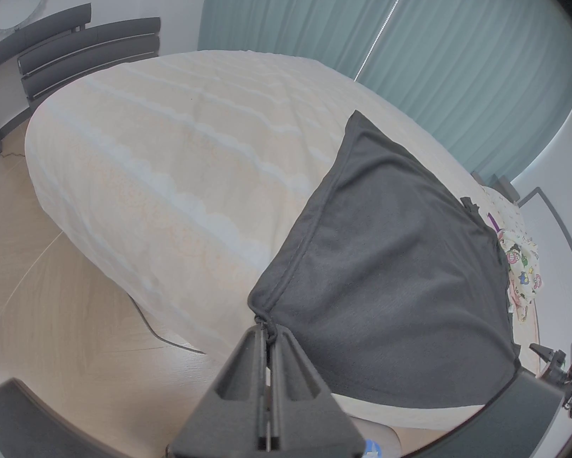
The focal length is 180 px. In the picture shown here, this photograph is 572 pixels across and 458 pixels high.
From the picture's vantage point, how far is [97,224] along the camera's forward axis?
102 millimetres

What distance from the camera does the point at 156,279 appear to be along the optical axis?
10.3 centimetres

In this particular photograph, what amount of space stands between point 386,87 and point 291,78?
4.309 feet

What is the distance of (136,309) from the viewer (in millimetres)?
366

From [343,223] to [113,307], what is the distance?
578 millimetres

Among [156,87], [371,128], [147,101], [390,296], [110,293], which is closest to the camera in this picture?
[390,296]

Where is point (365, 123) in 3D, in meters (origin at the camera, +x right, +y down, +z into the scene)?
(0.142, -0.184, 0.286)

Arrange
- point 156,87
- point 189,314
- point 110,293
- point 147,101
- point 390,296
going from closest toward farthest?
point 189,314 → point 390,296 → point 147,101 → point 156,87 → point 110,293

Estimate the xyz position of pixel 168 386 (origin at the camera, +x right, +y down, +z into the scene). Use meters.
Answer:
(-0.288, 0.400, 0.311)

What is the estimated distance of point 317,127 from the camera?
0.249m

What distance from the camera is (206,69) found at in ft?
0.908

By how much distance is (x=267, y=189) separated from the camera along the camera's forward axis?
145 mm

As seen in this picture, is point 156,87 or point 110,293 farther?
point 110,293

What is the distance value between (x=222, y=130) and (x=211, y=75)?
22.0 centimetres

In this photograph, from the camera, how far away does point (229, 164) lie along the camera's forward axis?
144 millimetres

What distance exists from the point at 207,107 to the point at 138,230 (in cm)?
17.1

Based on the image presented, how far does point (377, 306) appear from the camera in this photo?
12.5cm

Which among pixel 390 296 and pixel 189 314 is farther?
pixel 390 296

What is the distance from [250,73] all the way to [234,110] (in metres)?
0.228

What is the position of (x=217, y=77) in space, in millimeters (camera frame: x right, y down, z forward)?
(-116, -278, 261)

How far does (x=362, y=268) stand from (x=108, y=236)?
0.198 metres

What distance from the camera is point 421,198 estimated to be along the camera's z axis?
232 millimetres

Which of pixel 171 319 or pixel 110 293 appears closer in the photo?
pixel 171 319
